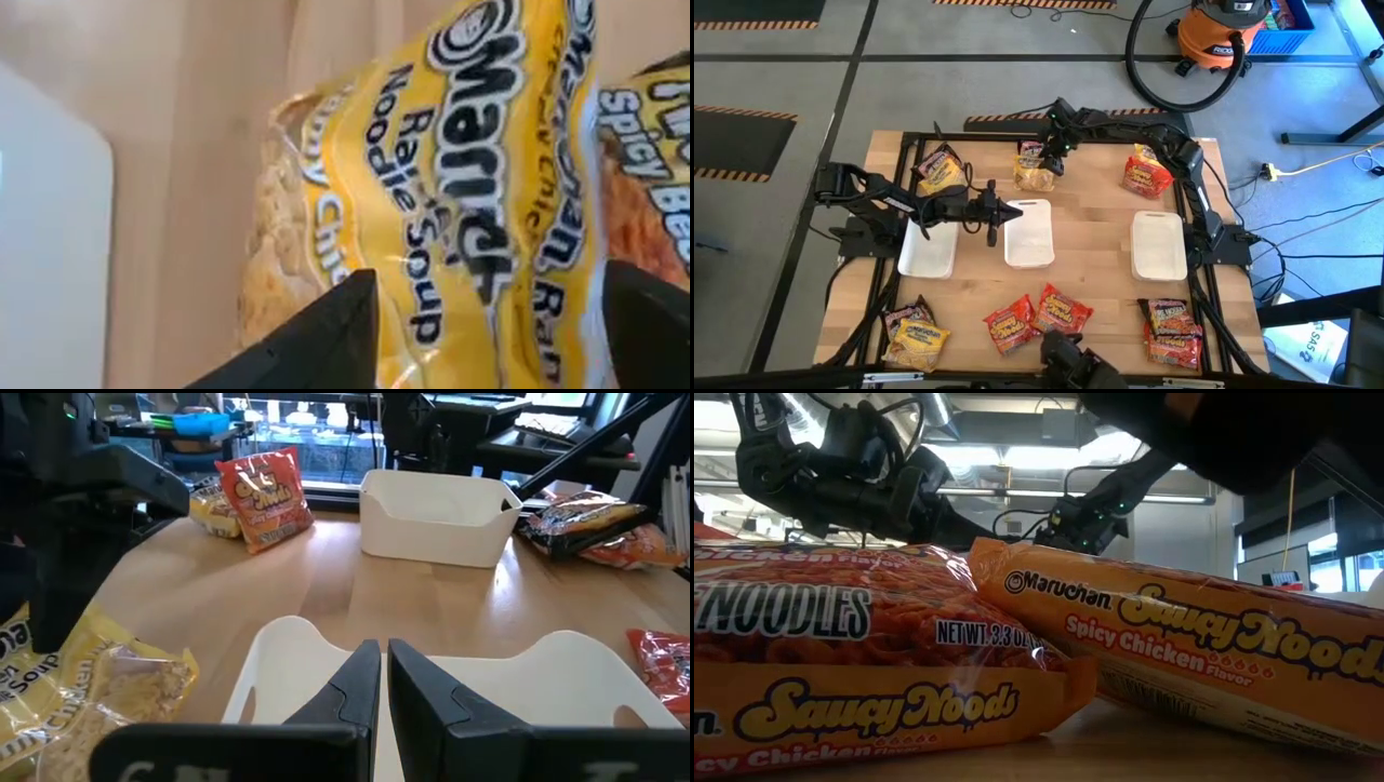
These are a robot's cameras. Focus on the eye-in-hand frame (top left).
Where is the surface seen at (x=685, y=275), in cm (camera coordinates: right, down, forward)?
(7.7, 1.9, 11.9)

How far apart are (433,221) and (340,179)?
28 mm

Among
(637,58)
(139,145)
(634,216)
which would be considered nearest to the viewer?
(634,216)

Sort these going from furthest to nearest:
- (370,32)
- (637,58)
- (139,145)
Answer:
(139,145)
(370,32)
(637,58)

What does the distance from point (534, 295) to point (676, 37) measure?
0.116 m

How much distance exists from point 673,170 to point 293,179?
0.309 ft

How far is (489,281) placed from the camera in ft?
0.352

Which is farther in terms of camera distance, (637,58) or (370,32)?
(370,32)

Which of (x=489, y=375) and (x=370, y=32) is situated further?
(x=370, y=32)

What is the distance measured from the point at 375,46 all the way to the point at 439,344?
12.9cm

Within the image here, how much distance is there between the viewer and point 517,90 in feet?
0.361

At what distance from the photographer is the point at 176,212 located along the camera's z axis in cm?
21.9

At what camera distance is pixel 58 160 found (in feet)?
0.677

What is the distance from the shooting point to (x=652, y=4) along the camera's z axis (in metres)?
0.175

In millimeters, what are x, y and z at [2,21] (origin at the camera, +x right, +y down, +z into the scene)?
(-158, -80, 290)

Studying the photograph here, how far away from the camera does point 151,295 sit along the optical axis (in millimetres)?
212

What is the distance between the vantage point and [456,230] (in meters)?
0.112

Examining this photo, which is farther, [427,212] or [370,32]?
[370,32]

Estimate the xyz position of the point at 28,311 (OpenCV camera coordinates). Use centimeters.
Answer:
(-9.3, 3.5, 18.3)

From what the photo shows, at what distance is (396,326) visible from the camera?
0.384ft

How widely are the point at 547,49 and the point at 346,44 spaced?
11.4cm

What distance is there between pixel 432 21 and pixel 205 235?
0.112m

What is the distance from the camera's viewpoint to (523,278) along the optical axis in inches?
4.17
